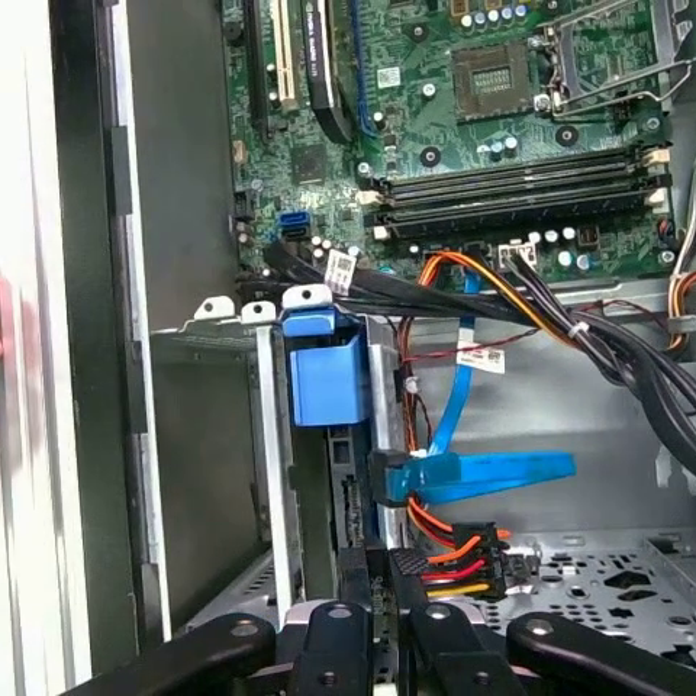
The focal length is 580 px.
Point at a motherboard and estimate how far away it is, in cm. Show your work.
Pixel: (408, 129)
Edge pixels: (232, 140), (667, 140)
Size in pixels = 667 - 232 = 435 px
Actual size: about 24.7 cm
Distance = focal length * actual size / size in pixels = 580 * 24.7 / 435 = 32.9 cm
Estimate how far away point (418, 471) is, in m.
0.148
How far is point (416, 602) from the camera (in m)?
0.123
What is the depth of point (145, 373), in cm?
19.7
